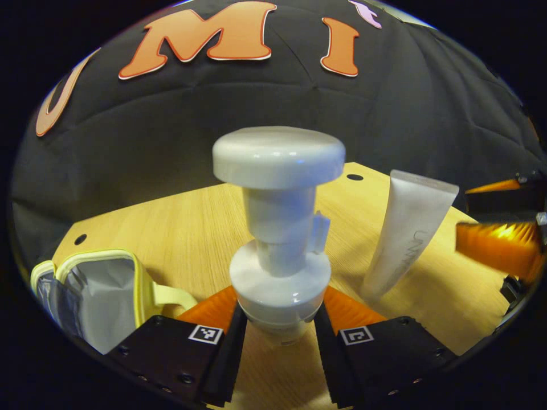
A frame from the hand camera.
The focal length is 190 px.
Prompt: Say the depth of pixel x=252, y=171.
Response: Roughly 50 mm.

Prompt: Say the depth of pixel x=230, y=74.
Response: Roughly 298 mm.

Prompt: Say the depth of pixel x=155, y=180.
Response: Roughly 375 mm.

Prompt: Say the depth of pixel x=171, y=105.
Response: Roughly 289 mm.

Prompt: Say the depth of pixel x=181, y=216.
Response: Roughly 338 mm.

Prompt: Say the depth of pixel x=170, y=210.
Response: Roughly 361 mm.

